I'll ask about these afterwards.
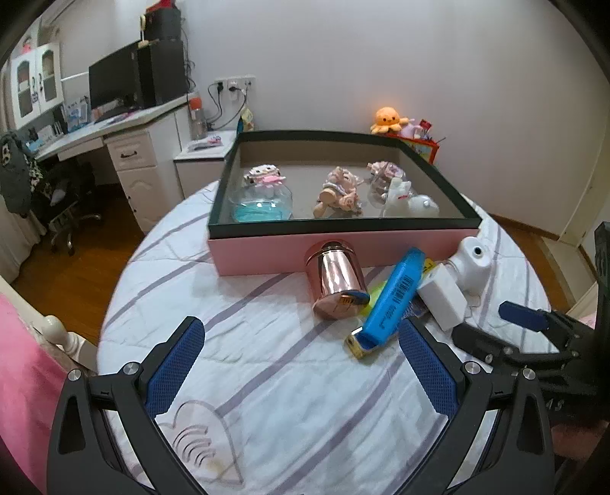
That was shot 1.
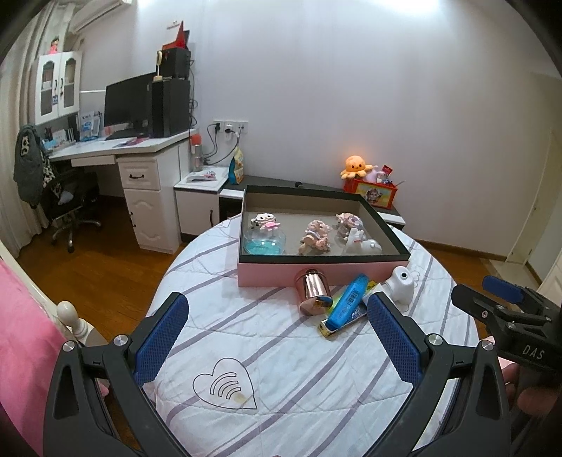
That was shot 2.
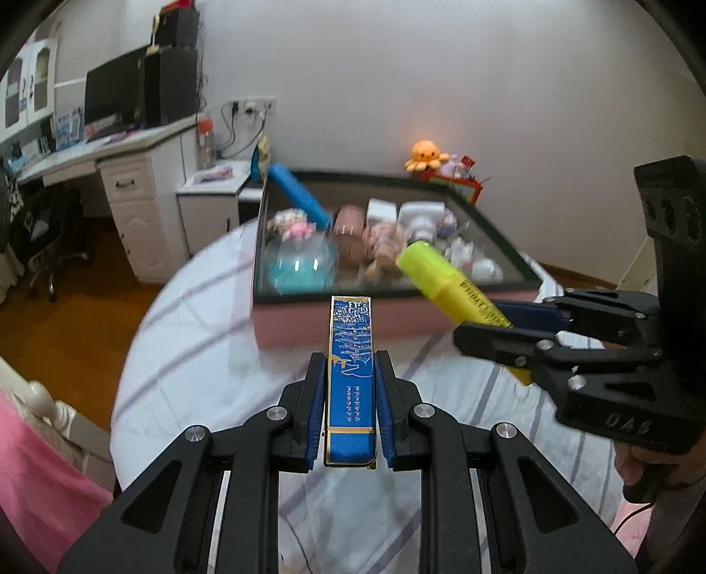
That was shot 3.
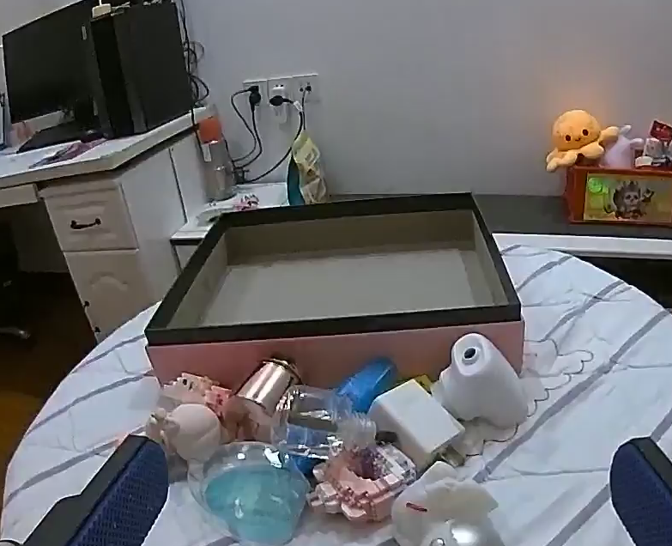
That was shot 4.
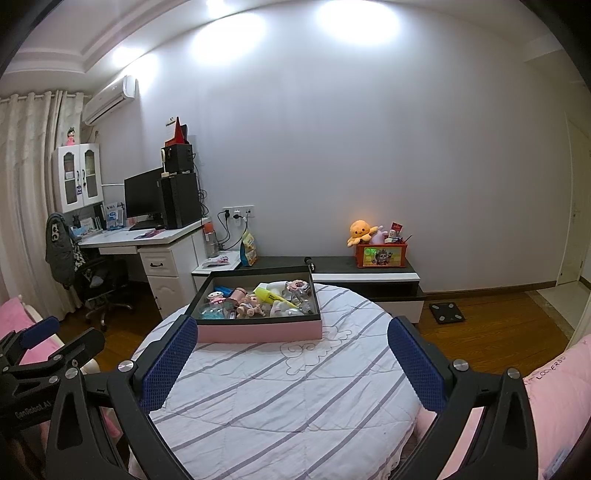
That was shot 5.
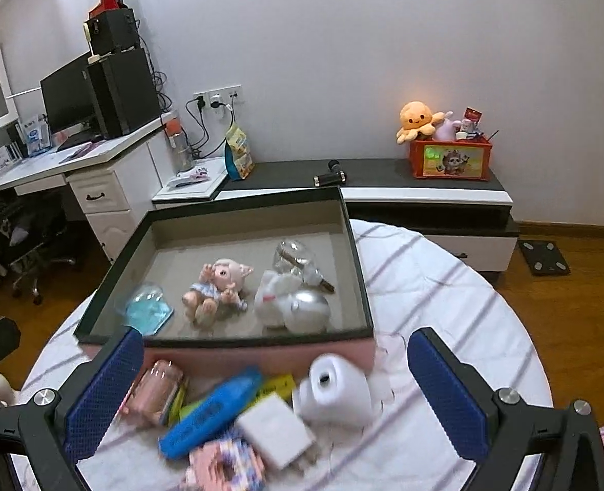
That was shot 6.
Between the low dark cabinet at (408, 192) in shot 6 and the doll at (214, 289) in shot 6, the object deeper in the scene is the low dark cabinet.
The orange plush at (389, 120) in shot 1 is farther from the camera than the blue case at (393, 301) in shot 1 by 85.8 centimetres.
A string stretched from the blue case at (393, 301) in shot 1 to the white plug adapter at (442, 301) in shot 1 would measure 4.6 centimetres.
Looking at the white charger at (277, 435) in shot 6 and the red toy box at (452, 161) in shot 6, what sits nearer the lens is the white charger.
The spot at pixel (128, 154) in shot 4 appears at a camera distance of 127.4 centimetres.
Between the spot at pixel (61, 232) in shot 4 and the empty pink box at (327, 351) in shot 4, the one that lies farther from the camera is the spot at pixel (61, 232) in shot 4.
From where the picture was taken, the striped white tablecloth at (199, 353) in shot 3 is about 18.6 centimetres away.
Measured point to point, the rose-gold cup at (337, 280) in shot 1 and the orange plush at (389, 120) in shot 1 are 119.6 centimetres apart.
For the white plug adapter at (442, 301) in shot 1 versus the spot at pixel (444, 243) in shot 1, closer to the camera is the white plug adapter at (442, 301) in shot 1.
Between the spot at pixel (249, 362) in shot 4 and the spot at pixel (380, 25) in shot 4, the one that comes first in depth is the spot at pixel (249, 362) in shot 4.
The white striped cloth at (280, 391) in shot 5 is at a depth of 30.9 centimetres.
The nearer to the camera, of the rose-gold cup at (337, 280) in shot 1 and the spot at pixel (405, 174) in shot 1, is the rose-gold cup at (337, 280) in shot 1.
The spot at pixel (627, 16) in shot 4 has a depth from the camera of 119.4 centimetres.
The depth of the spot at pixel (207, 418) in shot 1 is 12.0 centimetres.
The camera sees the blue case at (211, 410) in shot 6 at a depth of 21.4 centimetres.
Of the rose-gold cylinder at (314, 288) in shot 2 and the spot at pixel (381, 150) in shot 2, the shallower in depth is the rose-gold cylinder at (314, 288) in shot 2.
